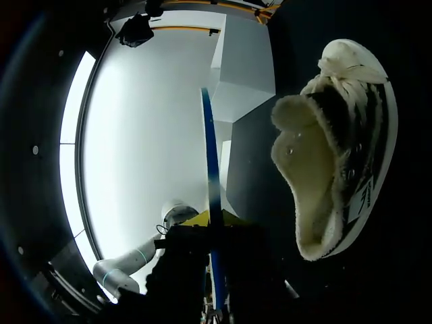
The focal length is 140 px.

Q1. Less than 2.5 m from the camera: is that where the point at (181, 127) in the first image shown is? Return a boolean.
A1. True

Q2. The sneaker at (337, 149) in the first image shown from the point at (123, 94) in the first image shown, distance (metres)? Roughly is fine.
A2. 1.7 m

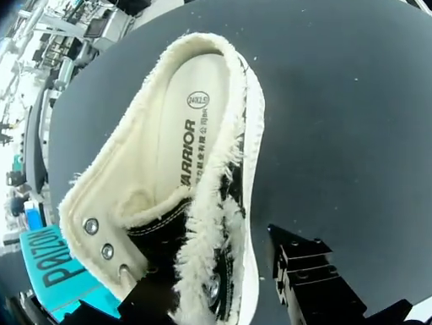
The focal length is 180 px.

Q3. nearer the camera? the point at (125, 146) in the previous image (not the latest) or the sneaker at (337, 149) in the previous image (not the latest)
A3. The sneaker at (337, 149) in the previous image (not the latest)

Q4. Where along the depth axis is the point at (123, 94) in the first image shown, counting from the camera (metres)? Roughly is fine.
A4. 1.2 m

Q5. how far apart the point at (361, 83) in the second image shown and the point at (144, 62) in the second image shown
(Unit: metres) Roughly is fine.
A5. 0.2 m

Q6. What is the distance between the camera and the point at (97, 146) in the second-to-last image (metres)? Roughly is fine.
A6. 1.2 m

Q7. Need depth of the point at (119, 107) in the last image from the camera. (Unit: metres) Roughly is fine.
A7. 0.2 m

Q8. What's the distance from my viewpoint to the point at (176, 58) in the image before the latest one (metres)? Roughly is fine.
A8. 1.2 m

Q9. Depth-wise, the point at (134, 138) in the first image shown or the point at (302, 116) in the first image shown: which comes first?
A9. The point at (302, 116) in the first image shown

